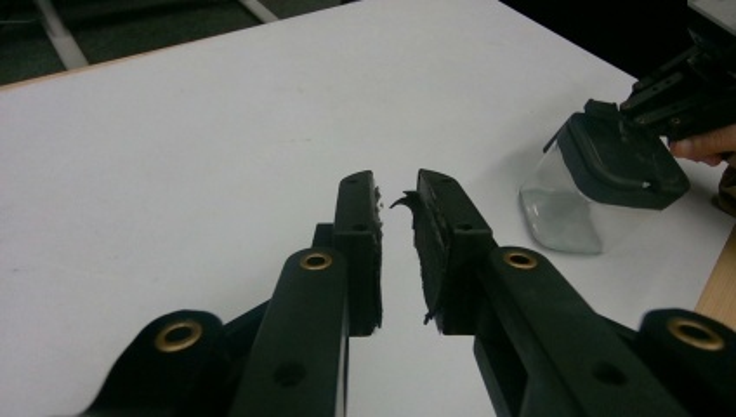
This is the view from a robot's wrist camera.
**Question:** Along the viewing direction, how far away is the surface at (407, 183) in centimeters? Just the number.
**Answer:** 32.9

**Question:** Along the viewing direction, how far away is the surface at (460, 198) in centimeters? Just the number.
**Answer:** 9.2

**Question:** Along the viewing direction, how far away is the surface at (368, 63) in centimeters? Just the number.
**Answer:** 43.6

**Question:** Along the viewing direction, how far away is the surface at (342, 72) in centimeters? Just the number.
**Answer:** 41.4

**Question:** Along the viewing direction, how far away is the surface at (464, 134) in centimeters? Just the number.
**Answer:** 38.8

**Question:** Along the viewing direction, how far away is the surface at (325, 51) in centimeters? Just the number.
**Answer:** 43.4

